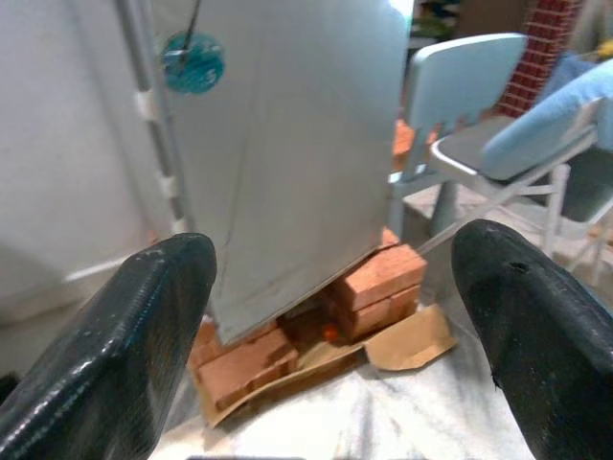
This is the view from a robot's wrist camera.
The surface at <442, 74> sits 86.6 cm from the camera.
Of the pair the surface at <556, 294> and the surface at <578, 268>, the one farther out is the surface at <578, 268>.
The surface at <476, 39> has a depth from the camera of 87.4 cm.
The segment joining the surface at <78, 70> and the surface at <421, 325> has a length of 98.6 cm.
Straight-line distance, the surface at <331, 320> to the surface at <442, 74>: 64.4 cm.
Straight-line distance, the surface at <578, 268> to the surface at <556, 294>: 139.3 cm.
